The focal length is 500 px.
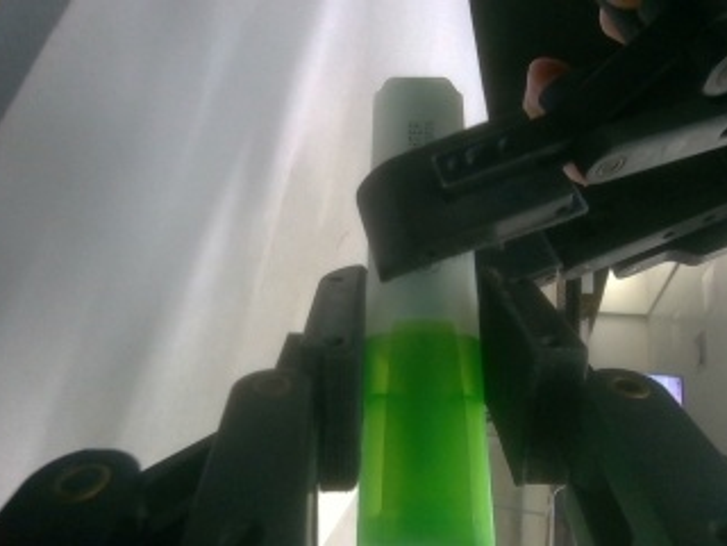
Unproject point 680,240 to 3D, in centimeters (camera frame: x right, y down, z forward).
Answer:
(8.6, -0.9, 13.0)

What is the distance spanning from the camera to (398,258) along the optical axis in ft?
0.255

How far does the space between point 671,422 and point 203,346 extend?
0.332 feet

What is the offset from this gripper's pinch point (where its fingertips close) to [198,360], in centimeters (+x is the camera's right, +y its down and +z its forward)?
(-5.3, 1.5, 1.1)

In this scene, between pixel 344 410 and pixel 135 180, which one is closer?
pixel 344 410

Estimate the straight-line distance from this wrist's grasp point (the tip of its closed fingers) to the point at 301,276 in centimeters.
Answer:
6.8

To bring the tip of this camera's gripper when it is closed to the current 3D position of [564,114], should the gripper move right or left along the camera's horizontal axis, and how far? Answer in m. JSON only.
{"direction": "right", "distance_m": 0.022}

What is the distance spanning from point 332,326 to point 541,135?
0.165ft

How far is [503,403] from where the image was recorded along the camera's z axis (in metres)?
0.079

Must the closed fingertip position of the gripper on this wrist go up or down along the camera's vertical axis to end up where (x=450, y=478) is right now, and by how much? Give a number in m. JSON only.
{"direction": "down", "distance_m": 0.022}

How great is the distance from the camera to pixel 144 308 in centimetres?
10.7

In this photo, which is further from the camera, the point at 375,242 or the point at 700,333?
the point at 700,333

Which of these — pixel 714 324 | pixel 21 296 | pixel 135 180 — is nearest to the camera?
pixel 21 296

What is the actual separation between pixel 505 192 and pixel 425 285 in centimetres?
2.0

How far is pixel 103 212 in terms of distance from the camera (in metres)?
0.096

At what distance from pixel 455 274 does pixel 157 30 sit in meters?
0.083

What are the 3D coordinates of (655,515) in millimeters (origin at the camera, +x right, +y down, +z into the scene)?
(29, 24, 47)

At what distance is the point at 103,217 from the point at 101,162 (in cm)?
1.0

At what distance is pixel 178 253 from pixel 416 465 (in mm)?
74

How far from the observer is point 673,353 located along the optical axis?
3.138 meters

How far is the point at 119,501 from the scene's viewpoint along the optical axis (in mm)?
53

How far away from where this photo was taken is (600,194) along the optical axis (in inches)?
5.09

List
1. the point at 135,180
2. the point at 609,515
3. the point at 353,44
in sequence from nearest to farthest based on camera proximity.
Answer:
the point at 609,515 → the point at 135,180 → the point at 353,44

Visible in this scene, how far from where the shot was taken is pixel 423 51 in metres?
0.309

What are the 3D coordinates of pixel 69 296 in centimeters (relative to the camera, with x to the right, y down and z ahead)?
(-5.3, 0.4, 9.0)

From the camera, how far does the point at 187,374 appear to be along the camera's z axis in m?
0.119

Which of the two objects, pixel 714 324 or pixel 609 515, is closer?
pixel 609 515
